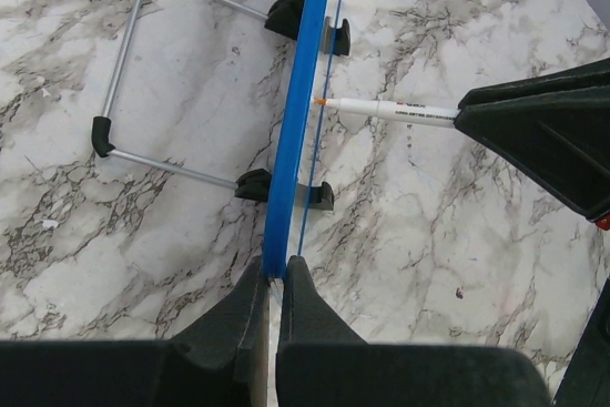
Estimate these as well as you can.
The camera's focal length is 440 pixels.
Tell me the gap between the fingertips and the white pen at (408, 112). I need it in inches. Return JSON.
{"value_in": 4.8}
